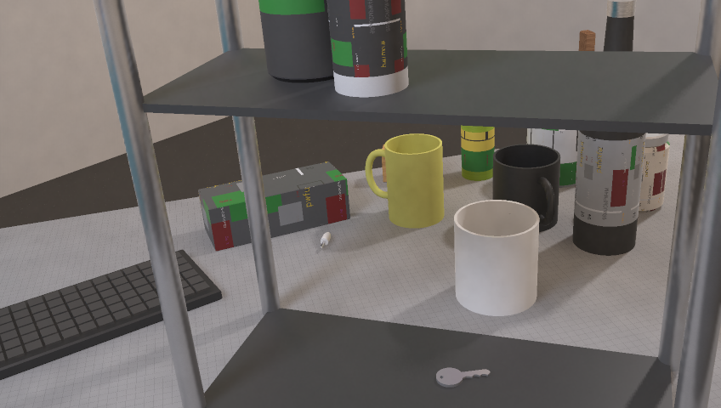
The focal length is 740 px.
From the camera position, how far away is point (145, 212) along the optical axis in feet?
1.98

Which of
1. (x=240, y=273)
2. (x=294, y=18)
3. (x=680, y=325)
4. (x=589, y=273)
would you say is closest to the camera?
(x=294, y=18)

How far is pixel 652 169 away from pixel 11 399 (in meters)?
0.80

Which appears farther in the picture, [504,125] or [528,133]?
[528,133]

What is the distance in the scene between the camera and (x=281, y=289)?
2.934 ft

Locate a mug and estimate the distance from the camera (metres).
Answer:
(496,261), 0.782 metres

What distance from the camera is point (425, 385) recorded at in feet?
2.31

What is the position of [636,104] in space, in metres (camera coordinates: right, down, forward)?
(0.181, -0.065, 0.487)

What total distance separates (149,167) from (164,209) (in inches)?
1.61

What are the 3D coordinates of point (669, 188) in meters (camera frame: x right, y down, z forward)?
(0.443, -0.023, 1.068)

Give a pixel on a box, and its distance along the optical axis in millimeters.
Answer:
(286, 204), 1006 millimeters

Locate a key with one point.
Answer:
[457, 376]

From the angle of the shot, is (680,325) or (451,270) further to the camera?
(451,270)

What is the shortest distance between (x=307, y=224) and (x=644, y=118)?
62.5 centimetres

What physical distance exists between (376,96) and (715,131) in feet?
0.75

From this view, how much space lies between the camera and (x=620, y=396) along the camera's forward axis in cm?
67.2

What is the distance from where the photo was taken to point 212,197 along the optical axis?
100.0 centimetres

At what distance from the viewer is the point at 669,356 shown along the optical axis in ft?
2.30

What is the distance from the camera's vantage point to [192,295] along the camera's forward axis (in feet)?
2.85

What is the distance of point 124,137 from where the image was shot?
580 millimetres
